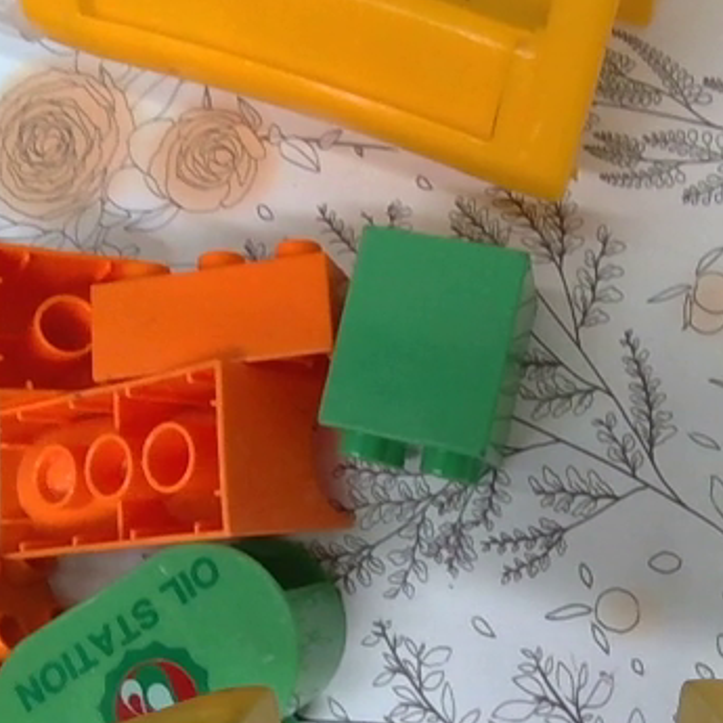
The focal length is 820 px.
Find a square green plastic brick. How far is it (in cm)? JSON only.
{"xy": [426, 353], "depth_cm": 14.8}
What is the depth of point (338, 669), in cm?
17.3
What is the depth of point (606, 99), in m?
0.183
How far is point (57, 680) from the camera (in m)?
0.148
